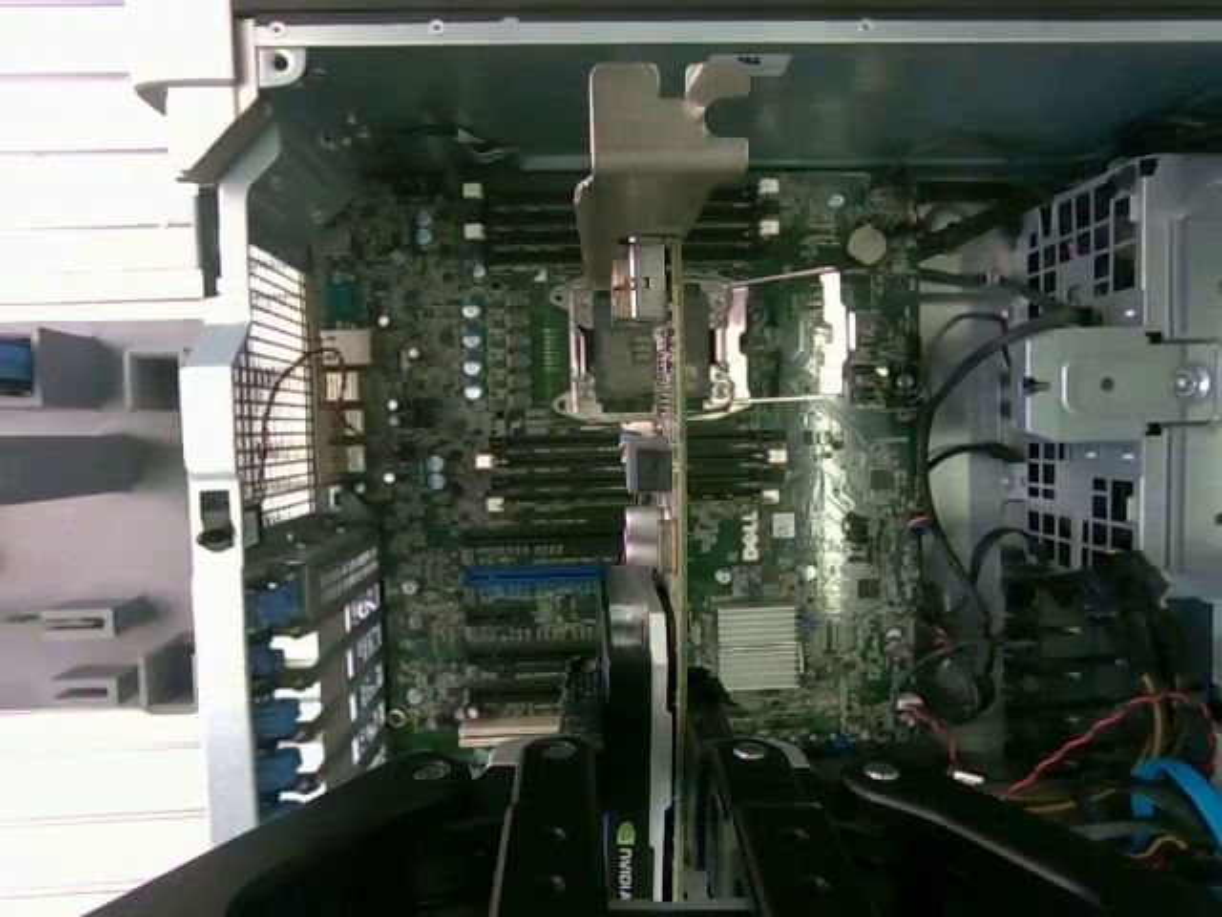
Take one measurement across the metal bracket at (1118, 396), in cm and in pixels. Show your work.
Real span ≈ 4.8 cm
Edges: (1118, 327), (1118, 440)
Span in pixels = 440 - 327 = 113 px
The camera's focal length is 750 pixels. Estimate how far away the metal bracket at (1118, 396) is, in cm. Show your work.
Depth = focal length * real span / span in pixels = 750 * 4.8 / 113 = 31.9 cm
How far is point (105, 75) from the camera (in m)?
0.39
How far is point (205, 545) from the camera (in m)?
0.24
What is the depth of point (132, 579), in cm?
40.4
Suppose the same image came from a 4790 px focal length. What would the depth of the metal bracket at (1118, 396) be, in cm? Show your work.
Depth = focal length * real span / span in pixels = 4790 * 4.8 / 113 = 203.5 cm
